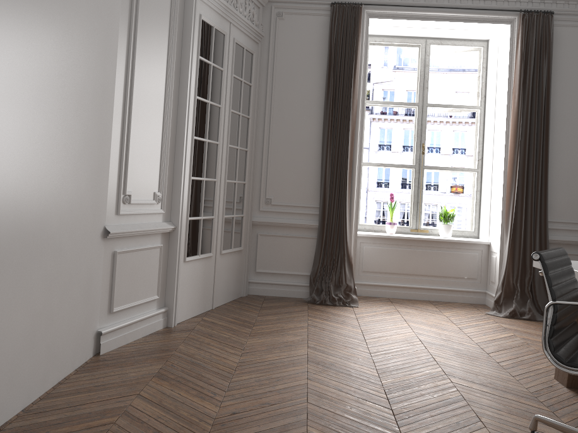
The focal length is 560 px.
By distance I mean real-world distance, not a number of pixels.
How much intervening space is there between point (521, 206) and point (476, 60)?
4330mm

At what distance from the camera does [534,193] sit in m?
5.73

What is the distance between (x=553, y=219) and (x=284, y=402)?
4.06m

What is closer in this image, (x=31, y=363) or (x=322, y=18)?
(x=31, y=363)

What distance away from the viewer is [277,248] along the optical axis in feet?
19.5

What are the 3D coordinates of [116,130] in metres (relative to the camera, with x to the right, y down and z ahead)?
(-1.13, -0.57, 3.61)

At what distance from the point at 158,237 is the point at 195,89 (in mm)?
1236

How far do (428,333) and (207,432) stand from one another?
2.64m

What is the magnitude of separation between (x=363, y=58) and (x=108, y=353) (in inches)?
151

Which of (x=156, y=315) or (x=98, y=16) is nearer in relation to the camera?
(x=98, y=16)

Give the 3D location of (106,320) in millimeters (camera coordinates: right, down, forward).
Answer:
(-1193, 679, 3705)

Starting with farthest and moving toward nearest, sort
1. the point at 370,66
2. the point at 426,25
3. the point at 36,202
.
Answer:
the point at 370,66 > the point at 426,25 > the point at 36,202

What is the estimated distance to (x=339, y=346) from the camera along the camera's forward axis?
4.15m

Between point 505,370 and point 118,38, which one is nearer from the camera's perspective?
point 118,38

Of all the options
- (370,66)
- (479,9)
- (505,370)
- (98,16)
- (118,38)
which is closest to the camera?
(98,16)

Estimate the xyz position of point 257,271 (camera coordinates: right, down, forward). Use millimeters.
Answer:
(-330, 582, 5947)

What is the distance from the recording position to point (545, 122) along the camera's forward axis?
5674 mm

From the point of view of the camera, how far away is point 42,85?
8.53 ft

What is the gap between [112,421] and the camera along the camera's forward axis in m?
2.64

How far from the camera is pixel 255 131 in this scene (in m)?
5.76

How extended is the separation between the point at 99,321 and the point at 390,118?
270 inches

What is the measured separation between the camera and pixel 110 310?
12.2 feet

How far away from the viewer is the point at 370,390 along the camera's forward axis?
3.28m
